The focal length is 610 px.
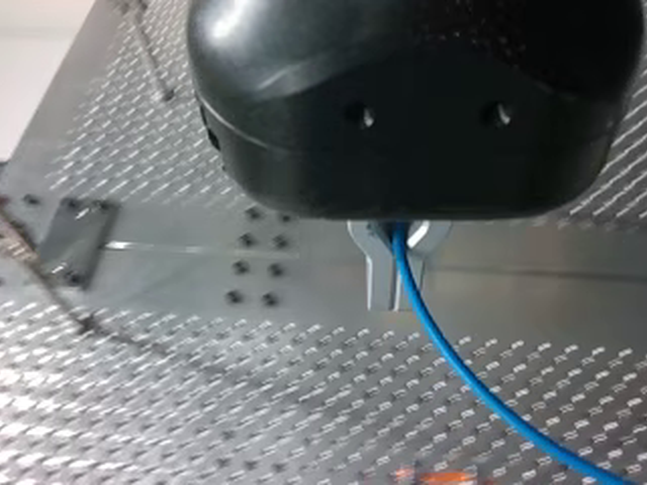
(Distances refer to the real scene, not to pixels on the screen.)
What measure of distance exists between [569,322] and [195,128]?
1.326 feet

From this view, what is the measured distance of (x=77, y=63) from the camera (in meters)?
0.71

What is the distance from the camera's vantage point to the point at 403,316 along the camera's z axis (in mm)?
495

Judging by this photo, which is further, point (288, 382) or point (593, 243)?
point (593, 243)

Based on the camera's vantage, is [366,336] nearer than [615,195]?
Yes

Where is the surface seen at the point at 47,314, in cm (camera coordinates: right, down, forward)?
(-22.9, 6.0, 52.0)

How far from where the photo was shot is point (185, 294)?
0.52 m

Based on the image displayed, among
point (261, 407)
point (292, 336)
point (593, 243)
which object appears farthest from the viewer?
point (593, 243)

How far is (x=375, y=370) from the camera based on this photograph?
471 mm

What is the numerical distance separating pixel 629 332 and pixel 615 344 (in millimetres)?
17

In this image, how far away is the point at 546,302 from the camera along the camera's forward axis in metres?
0.49

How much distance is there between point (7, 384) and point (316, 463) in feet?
0.82

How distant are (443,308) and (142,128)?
1.186ft

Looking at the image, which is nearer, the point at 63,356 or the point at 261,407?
the point at 261,407

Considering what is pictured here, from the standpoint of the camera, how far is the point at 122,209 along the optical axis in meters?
0.58

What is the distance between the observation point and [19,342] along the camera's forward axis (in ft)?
1.66

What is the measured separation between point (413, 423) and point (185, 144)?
358mm

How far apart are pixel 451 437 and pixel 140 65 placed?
52.1cm

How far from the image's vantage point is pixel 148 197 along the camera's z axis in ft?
1.93

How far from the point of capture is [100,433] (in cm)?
45.6

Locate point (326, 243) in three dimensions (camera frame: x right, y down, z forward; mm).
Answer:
(3, 1, 543)

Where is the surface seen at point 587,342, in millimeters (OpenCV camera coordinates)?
(205, 78, 470)

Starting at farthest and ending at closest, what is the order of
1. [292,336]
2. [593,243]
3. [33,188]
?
[33,188]
[593,243]
[292,336]
